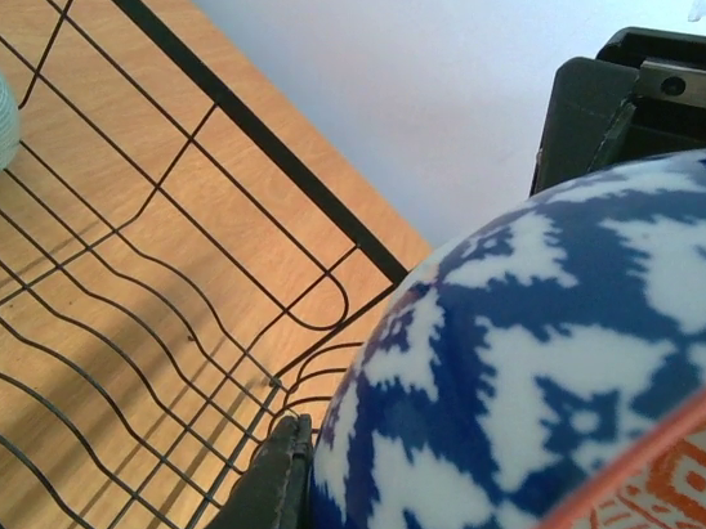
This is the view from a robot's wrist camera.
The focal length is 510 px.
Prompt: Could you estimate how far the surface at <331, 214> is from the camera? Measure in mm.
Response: 336 millimeters

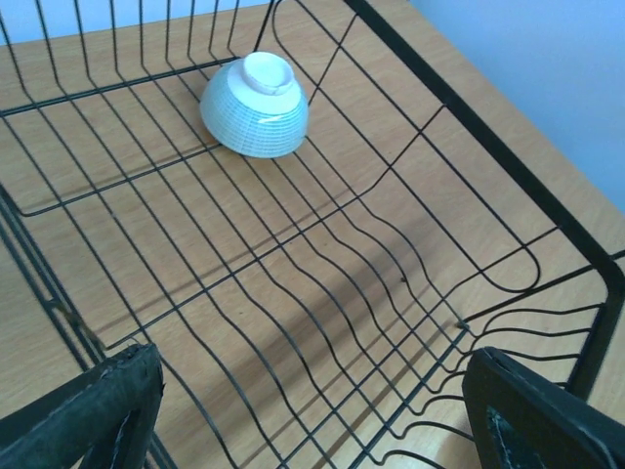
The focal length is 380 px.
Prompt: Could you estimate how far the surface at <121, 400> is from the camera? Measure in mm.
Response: 76 millimeters

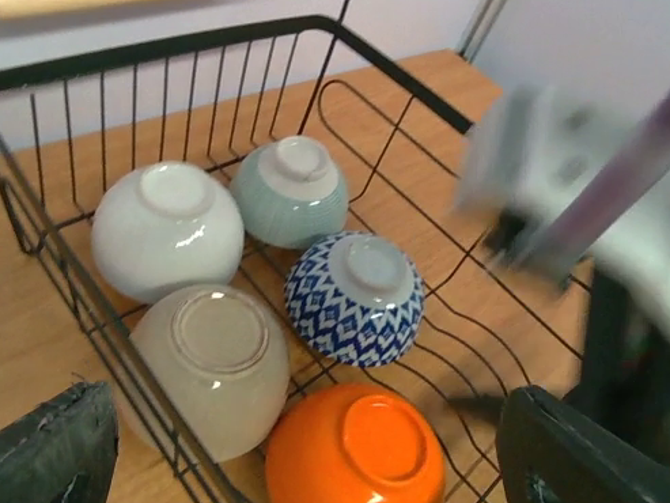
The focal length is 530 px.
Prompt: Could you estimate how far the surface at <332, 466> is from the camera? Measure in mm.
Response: 304 millimeters

